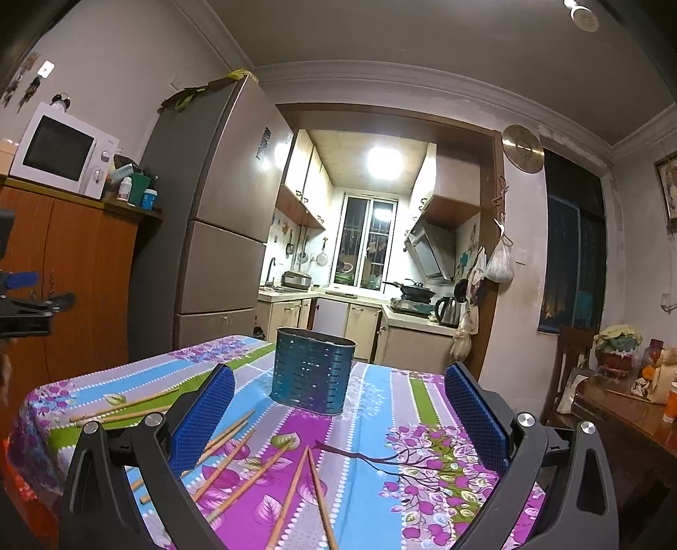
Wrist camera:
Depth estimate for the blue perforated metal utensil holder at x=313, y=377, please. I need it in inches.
17.5 inches
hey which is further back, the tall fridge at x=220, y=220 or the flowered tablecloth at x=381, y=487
The tall fridge
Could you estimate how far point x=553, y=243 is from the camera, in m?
1.262 meters
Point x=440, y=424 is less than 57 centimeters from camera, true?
Yes
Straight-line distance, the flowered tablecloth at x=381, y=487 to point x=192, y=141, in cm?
125.1 centimeters
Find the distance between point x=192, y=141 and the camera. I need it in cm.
85.1 centimeters
